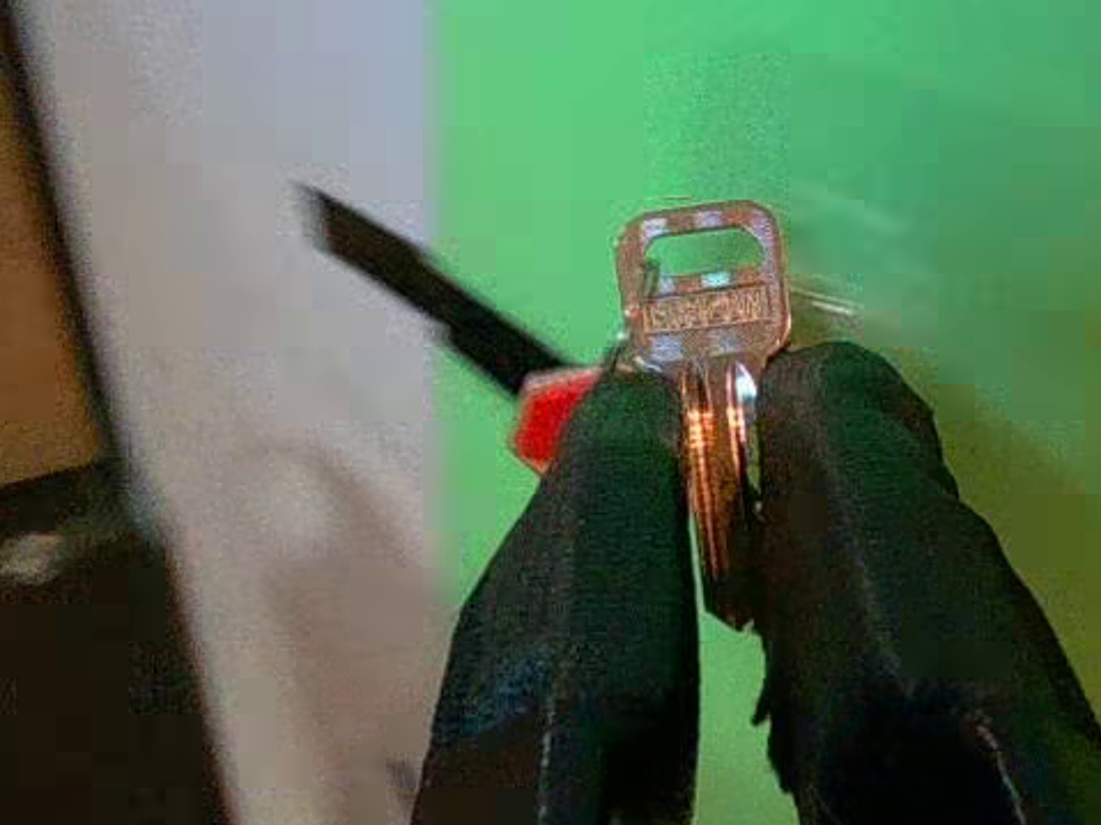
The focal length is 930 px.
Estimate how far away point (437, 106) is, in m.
0.178
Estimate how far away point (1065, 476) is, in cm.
9.4
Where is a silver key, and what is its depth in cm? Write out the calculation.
Location: (702, 327)
Opposite edges: (696, 204), (729, 623)
Apparent size = √((729 − 696)² + (623 − 204)²) = 420 px
True size ≈ 4.8 cm
Distance = focal length × true size ÷ apparent size = 930 × 4.8 ÷ 420 = 10.6 cm
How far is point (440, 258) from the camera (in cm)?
19.3
